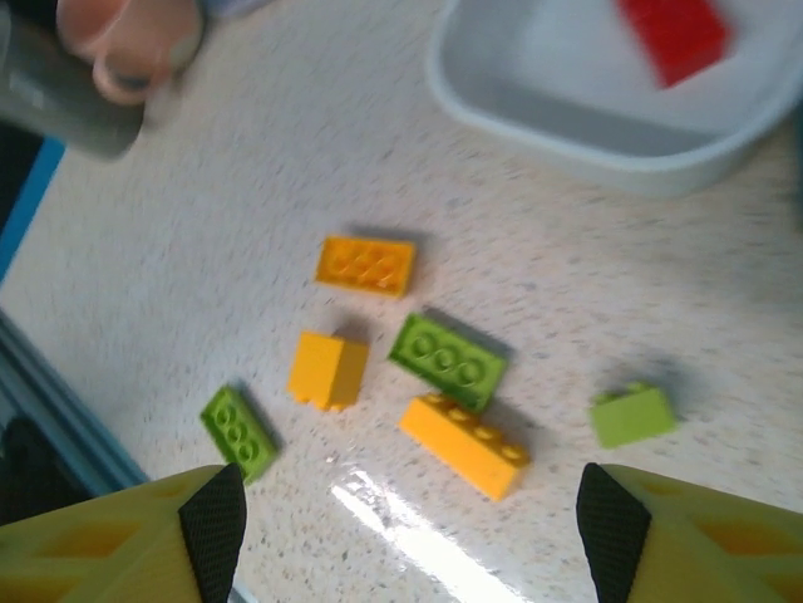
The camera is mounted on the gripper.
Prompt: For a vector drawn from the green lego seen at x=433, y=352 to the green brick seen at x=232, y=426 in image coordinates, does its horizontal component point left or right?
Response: left

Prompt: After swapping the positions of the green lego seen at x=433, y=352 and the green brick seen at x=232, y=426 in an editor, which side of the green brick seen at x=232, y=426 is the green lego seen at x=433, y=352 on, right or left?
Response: left

